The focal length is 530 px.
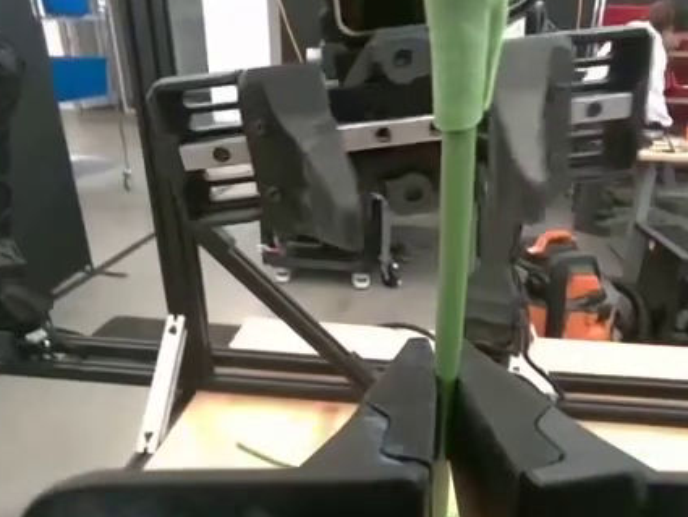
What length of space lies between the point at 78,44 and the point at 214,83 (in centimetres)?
432.6

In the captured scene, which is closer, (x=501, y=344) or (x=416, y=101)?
(x=416, y=101)

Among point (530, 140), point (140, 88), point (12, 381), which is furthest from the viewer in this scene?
point (12, 381)

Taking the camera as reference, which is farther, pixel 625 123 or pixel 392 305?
pixel 392 305

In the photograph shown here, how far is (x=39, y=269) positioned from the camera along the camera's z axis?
2735mm

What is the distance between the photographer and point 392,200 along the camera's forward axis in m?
0.215

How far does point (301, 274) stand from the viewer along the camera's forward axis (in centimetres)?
300.8

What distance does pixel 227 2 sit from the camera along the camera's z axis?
4632 millimetres

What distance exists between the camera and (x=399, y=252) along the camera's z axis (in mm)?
3197

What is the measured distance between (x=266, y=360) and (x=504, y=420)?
0.651 metres

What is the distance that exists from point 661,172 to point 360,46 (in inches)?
135.97

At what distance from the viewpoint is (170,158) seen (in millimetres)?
199

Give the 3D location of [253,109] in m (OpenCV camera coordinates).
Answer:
(-0.029, -0.049, 0.175)

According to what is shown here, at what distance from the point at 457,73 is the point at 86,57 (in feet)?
14.633

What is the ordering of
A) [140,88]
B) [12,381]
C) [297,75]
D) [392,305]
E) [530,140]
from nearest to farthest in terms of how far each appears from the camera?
[530,140] < [297,75] < [140,88] < [12,381] < [392,305]

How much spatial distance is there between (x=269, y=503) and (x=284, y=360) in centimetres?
67.3

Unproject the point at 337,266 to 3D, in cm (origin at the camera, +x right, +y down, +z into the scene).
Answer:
(-2.7, 4.6, 292.0)

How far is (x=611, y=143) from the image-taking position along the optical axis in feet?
0.649

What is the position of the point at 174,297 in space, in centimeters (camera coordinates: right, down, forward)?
(-19.5, 4.5, 62.6)

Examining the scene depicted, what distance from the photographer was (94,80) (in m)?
3.986

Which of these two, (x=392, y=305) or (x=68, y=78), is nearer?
(x=392, y=305)

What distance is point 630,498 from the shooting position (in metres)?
0.036

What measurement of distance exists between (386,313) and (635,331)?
1.120 metres
